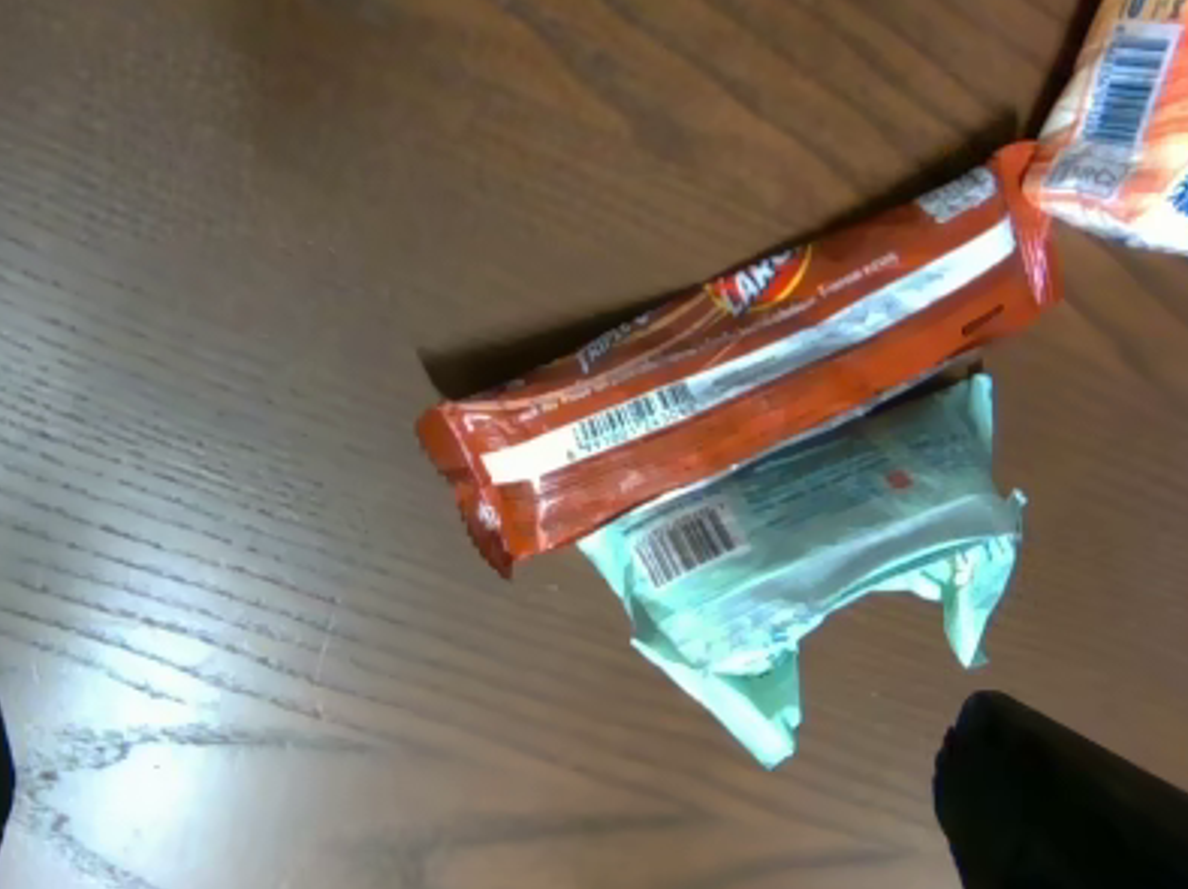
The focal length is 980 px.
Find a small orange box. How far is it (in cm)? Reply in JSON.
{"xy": [1177, 79], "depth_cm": 23.0}
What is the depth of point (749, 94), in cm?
24.3
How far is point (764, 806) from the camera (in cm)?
32.2
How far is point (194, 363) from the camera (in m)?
0.23
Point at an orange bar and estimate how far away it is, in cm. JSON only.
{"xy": [749, 369], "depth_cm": 24.1}
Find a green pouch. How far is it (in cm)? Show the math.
Position in the image: (809, 549)
Edges: (656, 664), (1003, 493)
Apparent size = sqrt((1003 - 656)**2 + (664 - 493)**2) = 387 px
Physical size ~ 9.9 cm
Depth = focal length * physical size / apparent size = 980 * 9.9 / 387 = 25.1 cm
